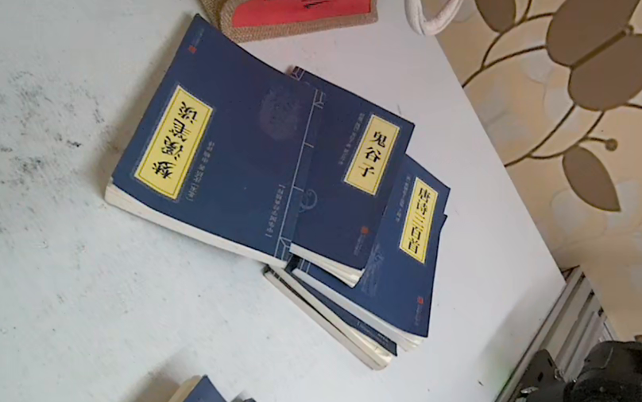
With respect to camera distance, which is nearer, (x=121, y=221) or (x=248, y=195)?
(x=121, y=221)

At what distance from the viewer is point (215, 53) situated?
477 millimetres

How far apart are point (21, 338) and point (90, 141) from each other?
132 mm

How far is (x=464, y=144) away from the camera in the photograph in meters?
0.692

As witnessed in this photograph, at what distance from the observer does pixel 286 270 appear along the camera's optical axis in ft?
1.386

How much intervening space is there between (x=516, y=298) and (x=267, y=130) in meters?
0.376

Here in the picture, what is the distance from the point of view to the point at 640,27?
64.3 cm

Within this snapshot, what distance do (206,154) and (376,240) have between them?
0.156 meters

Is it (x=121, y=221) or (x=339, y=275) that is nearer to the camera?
(x=121, y=221)

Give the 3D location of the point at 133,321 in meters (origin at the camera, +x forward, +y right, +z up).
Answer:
(0.360, -0.117, -0.074)

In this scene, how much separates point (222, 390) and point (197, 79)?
0.751ft

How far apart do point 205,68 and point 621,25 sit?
20.99 inches

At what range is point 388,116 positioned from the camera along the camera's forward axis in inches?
20.75

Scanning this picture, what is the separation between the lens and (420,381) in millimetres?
482

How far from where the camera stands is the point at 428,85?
2.273 ft

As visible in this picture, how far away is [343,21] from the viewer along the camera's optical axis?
618mm

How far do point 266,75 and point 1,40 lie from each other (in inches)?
7.52

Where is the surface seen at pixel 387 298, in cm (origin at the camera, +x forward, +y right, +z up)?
(44.7, 6.0, -8.0)

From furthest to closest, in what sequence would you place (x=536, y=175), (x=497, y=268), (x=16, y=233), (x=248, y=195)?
(x=536, y=175) → (x=497, y=268) → (x=248, y=195) → (x=16, y=233)

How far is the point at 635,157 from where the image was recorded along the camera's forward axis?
685 mm

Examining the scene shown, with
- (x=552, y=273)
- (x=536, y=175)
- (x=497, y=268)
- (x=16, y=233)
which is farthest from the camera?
(x=536, y=175)

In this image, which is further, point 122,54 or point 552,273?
point 552,273

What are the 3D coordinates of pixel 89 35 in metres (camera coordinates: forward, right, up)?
(0.429, -0.164, 0.110)
